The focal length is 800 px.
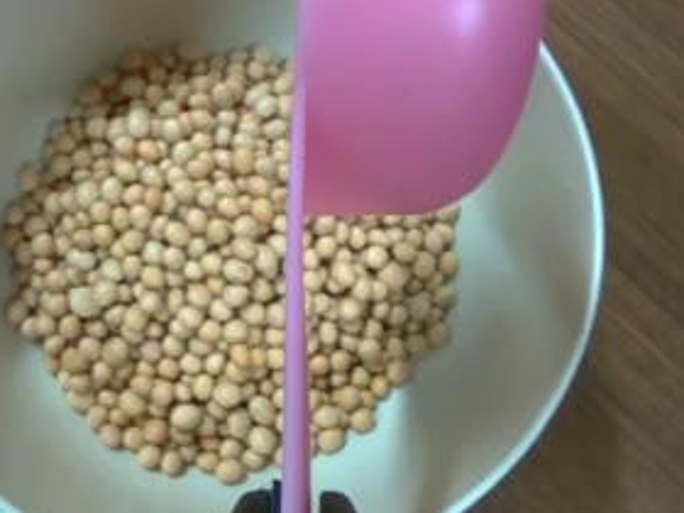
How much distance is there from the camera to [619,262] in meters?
0.300

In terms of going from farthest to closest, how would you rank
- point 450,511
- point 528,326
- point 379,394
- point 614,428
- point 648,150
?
point 648,150
point 614,428
point 379,394
point 528,326
point 450,511

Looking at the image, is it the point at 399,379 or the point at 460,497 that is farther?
the point at 399,379

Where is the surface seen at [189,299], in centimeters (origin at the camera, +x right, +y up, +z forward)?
(-4.2, -1.2, 21.5)

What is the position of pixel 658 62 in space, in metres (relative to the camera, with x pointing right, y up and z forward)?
(0.128, 0.079, 0.327)

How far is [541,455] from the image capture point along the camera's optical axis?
27.6cm

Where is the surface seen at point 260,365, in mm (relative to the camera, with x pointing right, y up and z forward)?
(-23, -30, 217)

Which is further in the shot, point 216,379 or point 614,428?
point 614,428

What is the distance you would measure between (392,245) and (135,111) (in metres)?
0.083

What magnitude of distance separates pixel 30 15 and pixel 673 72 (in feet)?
0.818

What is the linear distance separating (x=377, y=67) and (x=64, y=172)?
143mm

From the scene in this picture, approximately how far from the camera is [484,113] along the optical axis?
112 millimetres

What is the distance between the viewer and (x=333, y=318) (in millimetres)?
225

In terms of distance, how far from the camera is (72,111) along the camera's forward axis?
0.230 metres

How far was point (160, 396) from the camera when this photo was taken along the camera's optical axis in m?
0.210

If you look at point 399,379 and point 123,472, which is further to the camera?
point 399,379

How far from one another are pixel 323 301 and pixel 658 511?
5.70 inches

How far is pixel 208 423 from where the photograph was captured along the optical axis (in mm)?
215

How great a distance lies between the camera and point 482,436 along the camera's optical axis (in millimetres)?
186

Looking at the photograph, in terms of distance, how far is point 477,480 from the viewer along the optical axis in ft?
0.559

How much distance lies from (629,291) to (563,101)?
0.126m

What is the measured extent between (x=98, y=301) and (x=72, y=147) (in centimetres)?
4.8

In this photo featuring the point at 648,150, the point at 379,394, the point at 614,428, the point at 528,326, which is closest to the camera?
the point at 528,326
